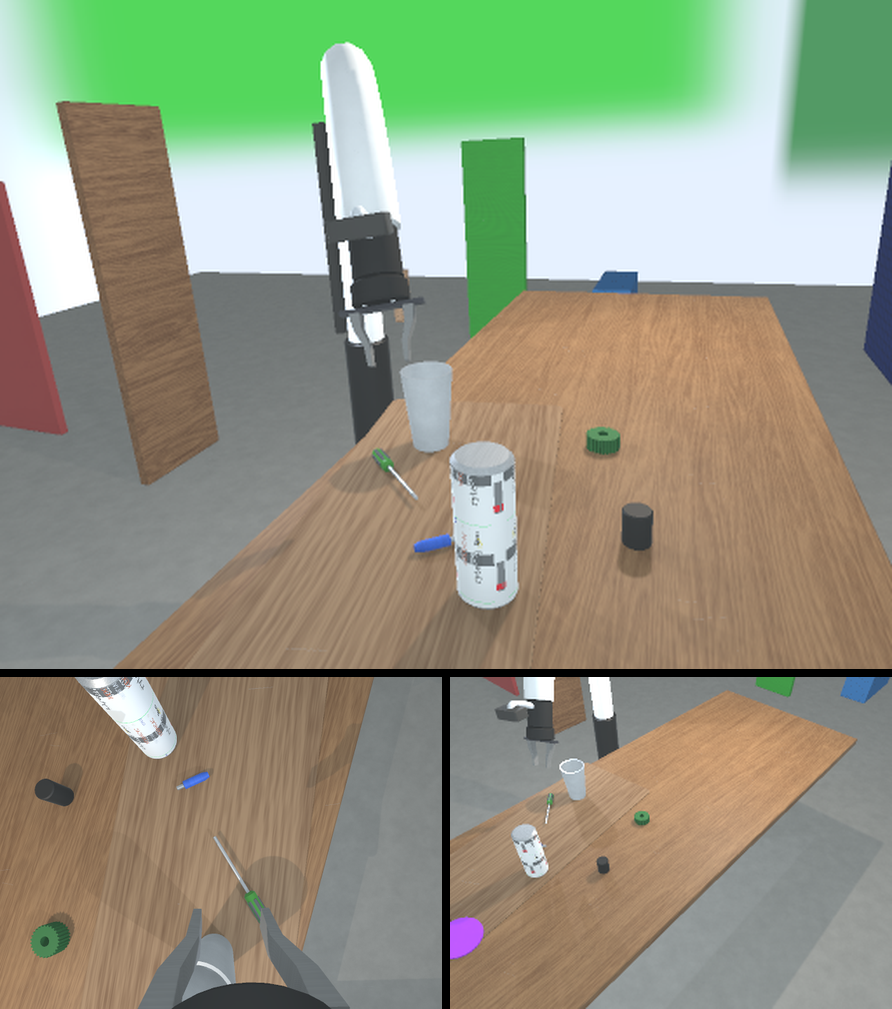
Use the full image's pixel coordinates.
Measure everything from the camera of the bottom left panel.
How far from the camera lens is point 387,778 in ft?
3.111

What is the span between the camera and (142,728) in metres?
0.240

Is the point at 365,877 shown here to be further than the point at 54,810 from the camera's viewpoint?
Yes

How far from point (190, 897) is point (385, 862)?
958mm

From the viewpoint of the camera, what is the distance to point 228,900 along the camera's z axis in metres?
0.283

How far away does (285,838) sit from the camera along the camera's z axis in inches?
11.11

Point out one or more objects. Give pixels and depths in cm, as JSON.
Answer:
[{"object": "cup", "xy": [214, 960], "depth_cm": 19.0}, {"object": "cylinder", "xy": [54, 792], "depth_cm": 29.1}, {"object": "can", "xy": [134, 712], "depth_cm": 21.7}, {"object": "plug", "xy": [194, 781], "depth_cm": 29.2}, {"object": "screwdriver", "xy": [249, 895], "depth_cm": 26.5}, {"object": "gear", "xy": [54, 942], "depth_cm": 28.8}]

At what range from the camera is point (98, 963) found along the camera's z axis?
295mm

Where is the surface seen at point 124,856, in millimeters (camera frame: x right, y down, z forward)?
(-134, 18, 305)

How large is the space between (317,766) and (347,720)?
0.071 metres

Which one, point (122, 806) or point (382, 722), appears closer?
point (122, 806)

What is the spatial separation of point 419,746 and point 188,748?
113.2cm

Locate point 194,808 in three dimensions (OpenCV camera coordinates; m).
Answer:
(-0.037, -0.047, 0.300)

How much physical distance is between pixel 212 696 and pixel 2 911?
1.418ft

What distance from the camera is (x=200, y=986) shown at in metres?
0.241

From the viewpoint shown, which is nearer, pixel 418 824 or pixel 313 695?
pixel 313 695

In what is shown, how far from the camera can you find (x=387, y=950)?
34.97 inches

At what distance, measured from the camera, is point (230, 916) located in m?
0.281
